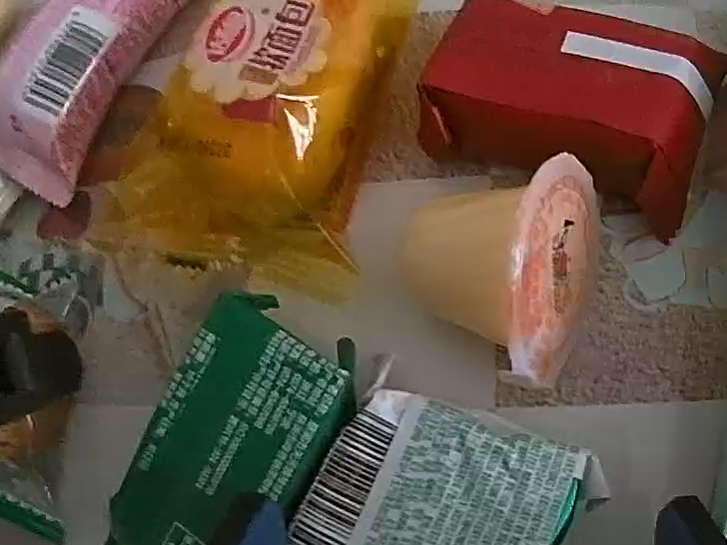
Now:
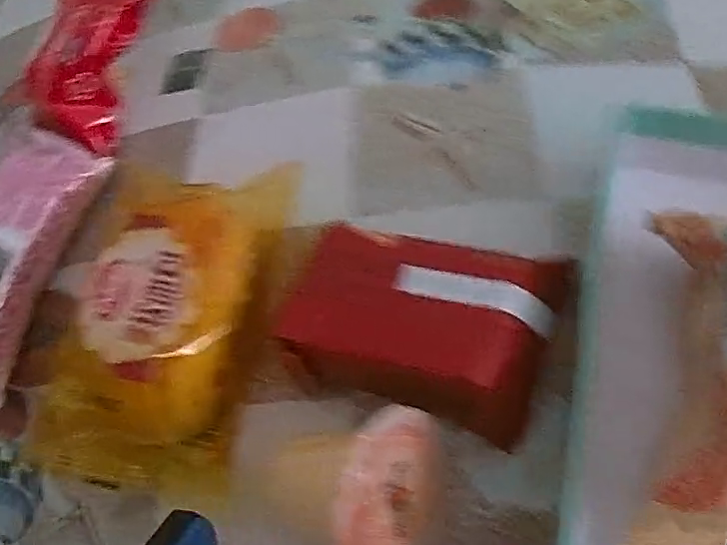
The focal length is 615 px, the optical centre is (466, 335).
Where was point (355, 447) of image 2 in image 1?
[526, 189]
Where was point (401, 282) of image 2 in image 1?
[562, 45]
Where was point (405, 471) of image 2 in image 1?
[570, 234]
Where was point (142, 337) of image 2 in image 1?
[262, 77]
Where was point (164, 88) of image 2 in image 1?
out of view
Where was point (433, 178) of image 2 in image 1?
out of view
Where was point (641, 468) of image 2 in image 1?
out of view
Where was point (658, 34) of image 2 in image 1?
out of view
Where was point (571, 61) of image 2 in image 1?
out of view
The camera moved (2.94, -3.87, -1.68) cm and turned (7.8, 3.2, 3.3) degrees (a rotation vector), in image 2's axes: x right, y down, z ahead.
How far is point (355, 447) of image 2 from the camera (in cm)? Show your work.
Same point in image 1: (526, 189)
Lens distortion: small
Without the rotation = (526, 189) rotated by (-7.8, -3.2, -3.3) degrees = (485, 273)
Shift in y = 273 - 447 = -174 px
Pixels from centre = 273 - 335 = -62 px
Depth = (focal length * move down - pixels from centre * move ahead) / shift = (615 * (-3.87) - (-62) * (-1.68)) / (-174) = (-2380.05 - 104.16) / (-174) = -2484.21 / (-174) = 14.3 cm
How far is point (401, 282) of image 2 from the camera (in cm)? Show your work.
Same point in image 1: (562, 45)
Lens distortion: too large to triangulate
Estimated depth ~ 16.4 cm
